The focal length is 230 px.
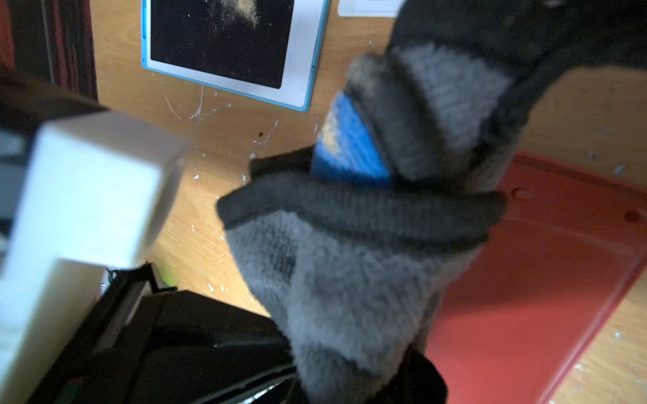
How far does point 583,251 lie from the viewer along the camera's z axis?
0.360 ft

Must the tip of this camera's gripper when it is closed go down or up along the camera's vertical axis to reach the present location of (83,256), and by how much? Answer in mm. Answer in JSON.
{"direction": "up", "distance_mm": 39}

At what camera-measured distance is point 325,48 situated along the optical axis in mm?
168

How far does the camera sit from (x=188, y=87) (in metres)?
0.265

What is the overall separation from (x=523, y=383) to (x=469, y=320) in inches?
1.58

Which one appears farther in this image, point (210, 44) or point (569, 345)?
point (210, 44)

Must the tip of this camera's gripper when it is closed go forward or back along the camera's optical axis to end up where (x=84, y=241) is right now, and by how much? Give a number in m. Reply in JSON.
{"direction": "back", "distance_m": 0.046}

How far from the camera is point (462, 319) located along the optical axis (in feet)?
0.463

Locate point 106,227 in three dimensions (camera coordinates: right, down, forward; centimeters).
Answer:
(-4.7, 0.5, 4.9)

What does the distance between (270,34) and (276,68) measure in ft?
0.089

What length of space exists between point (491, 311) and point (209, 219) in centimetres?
28.3

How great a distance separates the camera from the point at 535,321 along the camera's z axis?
0.123 meters

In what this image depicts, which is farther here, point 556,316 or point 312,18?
point 312,18

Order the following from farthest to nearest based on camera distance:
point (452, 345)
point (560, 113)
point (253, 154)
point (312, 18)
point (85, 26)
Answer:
point (85, 26) > point (253, 154) > point (312, 18) > point (452, 345) > point (560, 113)

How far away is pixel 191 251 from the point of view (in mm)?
314

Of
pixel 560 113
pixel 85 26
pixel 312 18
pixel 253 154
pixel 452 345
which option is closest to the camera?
pixel 560 113

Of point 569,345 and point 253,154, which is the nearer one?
point 569,345

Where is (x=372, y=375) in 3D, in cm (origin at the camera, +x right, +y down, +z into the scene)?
(1.2, 4.2, 5.8)

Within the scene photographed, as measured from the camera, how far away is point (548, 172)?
0.370 feet

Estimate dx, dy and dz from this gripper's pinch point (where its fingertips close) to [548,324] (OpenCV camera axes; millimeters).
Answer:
(119, 11, 25)

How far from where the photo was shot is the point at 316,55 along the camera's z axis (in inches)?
6.68

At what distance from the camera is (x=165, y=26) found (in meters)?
0.270

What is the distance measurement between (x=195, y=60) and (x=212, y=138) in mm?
82

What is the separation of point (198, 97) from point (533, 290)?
0.328 metres

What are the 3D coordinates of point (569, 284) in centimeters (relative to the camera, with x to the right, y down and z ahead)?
(12.3, 3.9, 11.4)

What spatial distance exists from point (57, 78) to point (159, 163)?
0.619 metres

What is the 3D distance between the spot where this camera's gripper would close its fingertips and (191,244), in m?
0.282
